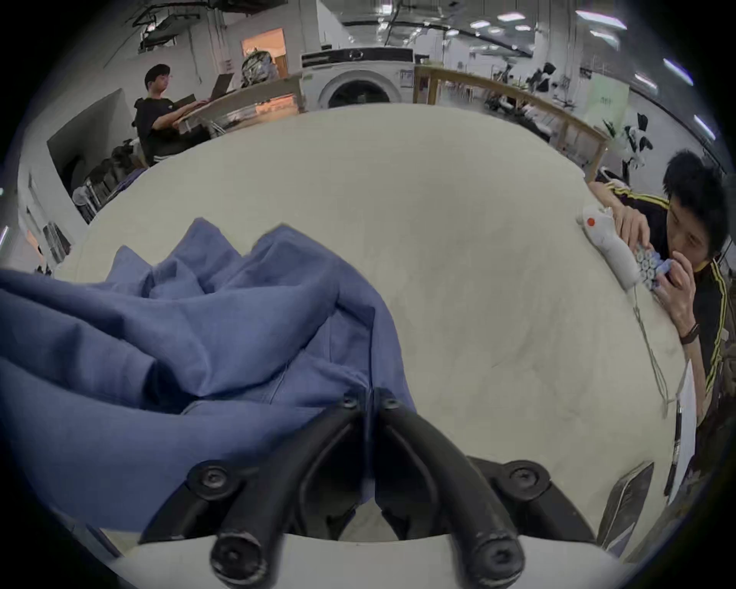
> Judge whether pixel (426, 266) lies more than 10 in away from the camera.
no
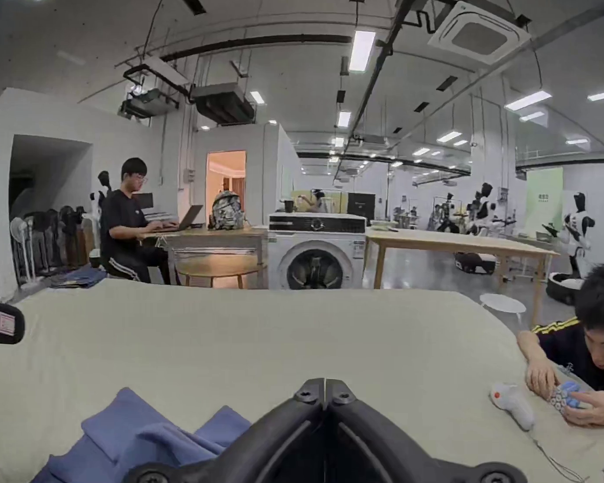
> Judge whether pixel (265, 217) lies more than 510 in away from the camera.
no
